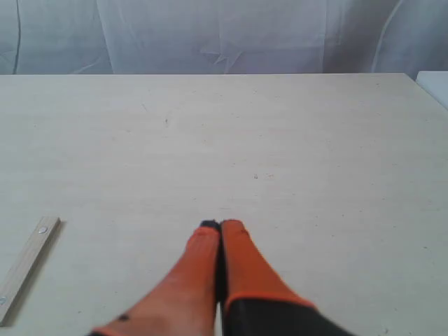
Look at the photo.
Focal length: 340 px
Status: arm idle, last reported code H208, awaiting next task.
1. Distance between end-effector fingertips and the holed stick at [27, 267]? Measure in meters. Return JSON.
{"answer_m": 0.270}
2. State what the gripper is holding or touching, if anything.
The gripper isn't holding or touching anything.
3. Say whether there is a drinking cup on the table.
No, there isn't one.
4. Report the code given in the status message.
The last reported code is H208.
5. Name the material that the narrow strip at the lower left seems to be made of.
Wood
